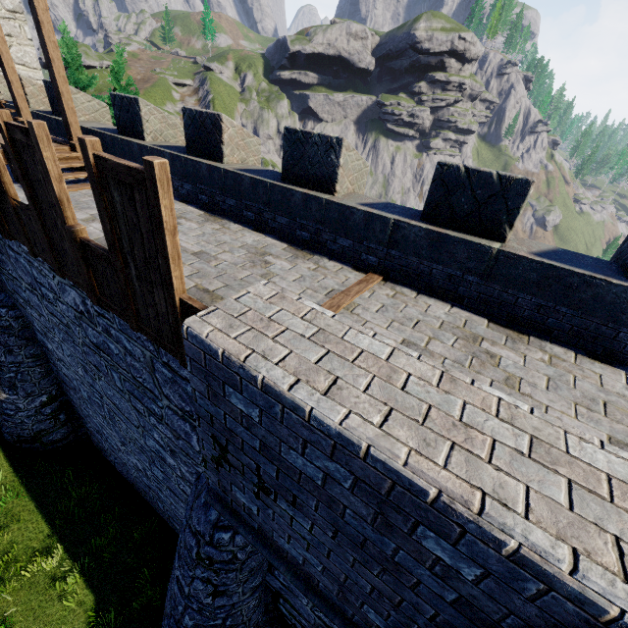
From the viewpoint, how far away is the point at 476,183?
4609mm

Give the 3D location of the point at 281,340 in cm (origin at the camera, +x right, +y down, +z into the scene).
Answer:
(-25, 20, 235)

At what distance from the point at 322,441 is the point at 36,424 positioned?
1164 centimetres

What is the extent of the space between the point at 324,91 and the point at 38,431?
8766 centimetres

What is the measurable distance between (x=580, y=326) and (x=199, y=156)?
26.8ft

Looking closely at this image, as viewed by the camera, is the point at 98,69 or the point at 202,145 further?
the point at 98,69

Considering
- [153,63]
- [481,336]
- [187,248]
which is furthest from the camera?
[153,63]

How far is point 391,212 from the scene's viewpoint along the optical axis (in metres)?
5.44

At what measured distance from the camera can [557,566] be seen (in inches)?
53.6

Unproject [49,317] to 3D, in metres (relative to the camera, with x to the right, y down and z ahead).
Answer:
(-5.75, 0.07, 6.83)

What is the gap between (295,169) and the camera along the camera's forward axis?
6.15 meters

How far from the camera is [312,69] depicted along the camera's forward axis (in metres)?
74.1

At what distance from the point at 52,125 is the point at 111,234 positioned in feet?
35.9

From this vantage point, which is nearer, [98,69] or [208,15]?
[98,69]

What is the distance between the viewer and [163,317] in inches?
139

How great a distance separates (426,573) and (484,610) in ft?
1.04

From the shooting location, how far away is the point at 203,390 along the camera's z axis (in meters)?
2.69

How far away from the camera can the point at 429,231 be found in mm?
4969

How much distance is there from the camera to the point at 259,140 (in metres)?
7.71

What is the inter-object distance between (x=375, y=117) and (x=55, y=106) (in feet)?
267

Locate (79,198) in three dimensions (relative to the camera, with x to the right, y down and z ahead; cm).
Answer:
(-543, -268, 729)

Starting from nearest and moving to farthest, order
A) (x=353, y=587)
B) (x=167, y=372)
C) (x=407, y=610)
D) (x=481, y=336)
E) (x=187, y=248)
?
(x=407, y=610)
(x=353, y=587)
(x=167, y=372)
(x=481, y=336)
(x=187, y=248)

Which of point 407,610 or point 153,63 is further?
point 153,63
